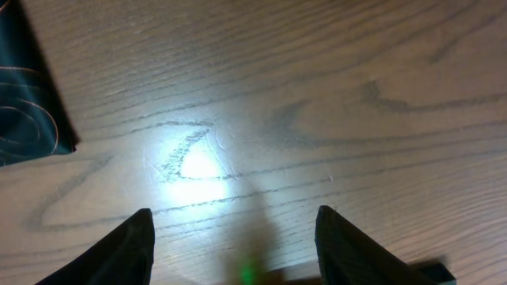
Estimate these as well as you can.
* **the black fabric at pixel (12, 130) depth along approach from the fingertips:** 13 centimeters
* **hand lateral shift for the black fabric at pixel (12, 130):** Left: 17 centimeters
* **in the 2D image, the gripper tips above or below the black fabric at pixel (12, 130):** Below
